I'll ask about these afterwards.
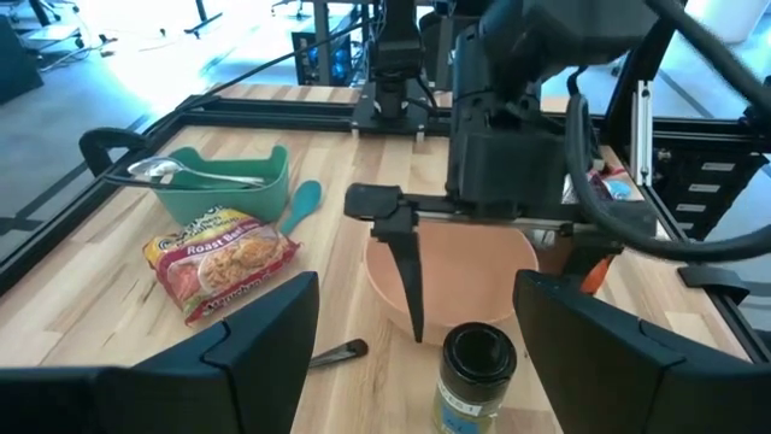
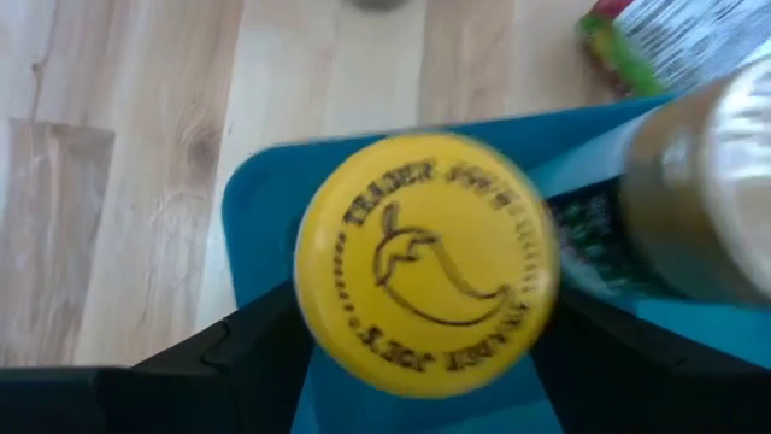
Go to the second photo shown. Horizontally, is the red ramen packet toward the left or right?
right

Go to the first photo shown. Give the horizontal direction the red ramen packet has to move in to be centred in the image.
right

